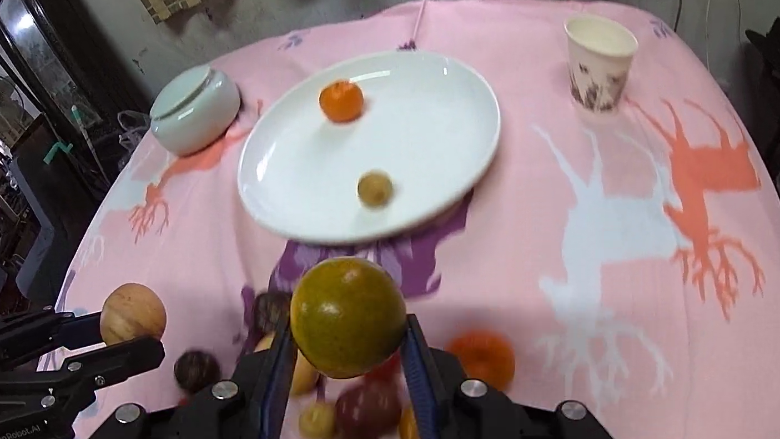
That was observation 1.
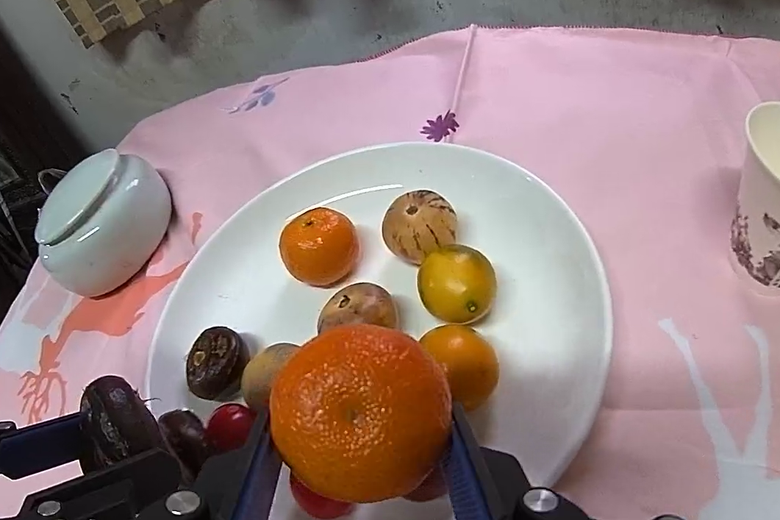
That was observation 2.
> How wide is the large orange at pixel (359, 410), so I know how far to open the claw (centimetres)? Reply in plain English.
roughly 4.4 cm
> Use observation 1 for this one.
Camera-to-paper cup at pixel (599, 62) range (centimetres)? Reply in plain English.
I'd estimate 20.1 cm.
